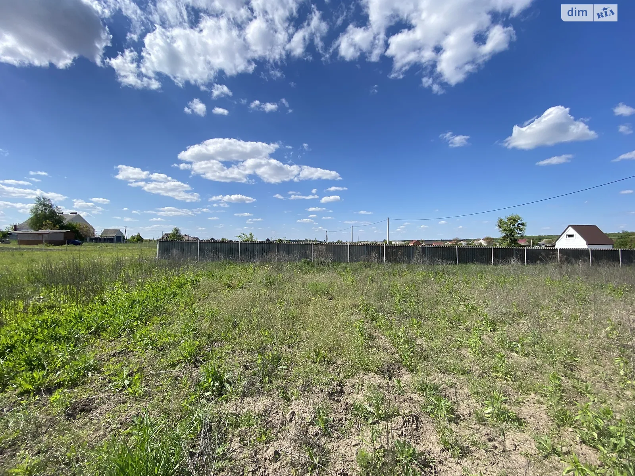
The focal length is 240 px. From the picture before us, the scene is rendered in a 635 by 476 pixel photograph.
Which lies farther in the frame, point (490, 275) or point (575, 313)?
point (490, 275)

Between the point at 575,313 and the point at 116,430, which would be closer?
the point at 116,430

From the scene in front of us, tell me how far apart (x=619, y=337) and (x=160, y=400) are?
21.8 ft

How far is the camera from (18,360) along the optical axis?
302cm

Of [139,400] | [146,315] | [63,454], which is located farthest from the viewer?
[146,315]

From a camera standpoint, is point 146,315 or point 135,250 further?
point 135,250

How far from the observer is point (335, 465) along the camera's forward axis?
1.97 metres

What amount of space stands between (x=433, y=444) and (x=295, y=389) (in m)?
1.47

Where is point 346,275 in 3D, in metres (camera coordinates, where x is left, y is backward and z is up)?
(-1.17, -9.64, -1.50)

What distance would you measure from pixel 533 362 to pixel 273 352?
12.1 feet

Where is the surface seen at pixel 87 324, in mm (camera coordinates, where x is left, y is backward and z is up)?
(3946, -4129, -1488)

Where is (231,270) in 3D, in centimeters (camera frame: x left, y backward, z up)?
(365, -1022, -137)

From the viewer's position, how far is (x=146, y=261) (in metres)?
9.76

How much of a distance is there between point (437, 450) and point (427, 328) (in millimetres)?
2758

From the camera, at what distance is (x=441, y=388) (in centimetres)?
296

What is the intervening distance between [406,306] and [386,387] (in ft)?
10.4

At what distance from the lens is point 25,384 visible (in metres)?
2.63

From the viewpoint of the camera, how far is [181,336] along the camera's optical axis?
3.87 metres

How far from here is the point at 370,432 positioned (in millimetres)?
2289

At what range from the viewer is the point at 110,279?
22.4 feet

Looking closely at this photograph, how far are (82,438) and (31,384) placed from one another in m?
1.34

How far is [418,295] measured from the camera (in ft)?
22.2

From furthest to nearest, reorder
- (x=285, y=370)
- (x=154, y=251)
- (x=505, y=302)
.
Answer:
(x=154, y=251) → (x=505, y=302) → (x=285, y=370)
